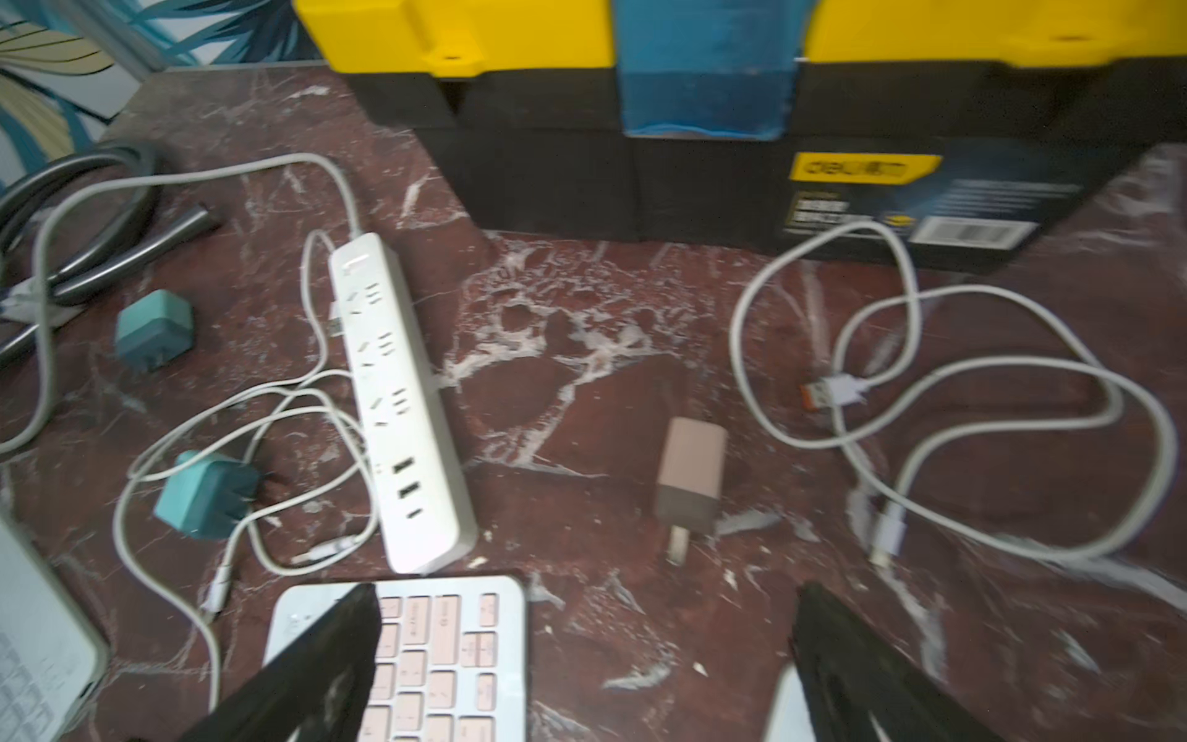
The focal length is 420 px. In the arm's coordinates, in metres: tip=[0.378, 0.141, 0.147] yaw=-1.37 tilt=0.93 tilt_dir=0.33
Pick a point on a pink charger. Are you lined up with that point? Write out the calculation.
Pink charger: at (690, 474)
Going straight down, the gripper lands at: (629, 592)
Gap right in the picture ≈ 0.033 m
Gap up in the picture ≈ 0.045 m
Picture right, in the arm's axes = (cos(yaw), sin(yaw)) = (cos(-1.37), sin(-1.37)) = (0.199, -0.980)
Picture up, in the arm's axes = (-sin(yaw), cos(yaw)) = (0.980, 0.199)
Move = gap right × picture right + gap up × picture up = 0.033 × (0.199, -0.980) + 0.045 × (0.980, 0.199) = (0.051, -0.023) m
Goal = tip + move = (0.378, 0.141) + (0.051, -0.023) = (0.429, 0.118) m
Distance to move = √(0.051² + (-0.023)²) = 0.056 m
Lined up (within 0.02 m)? 0.056 ≥ 0.02, so no
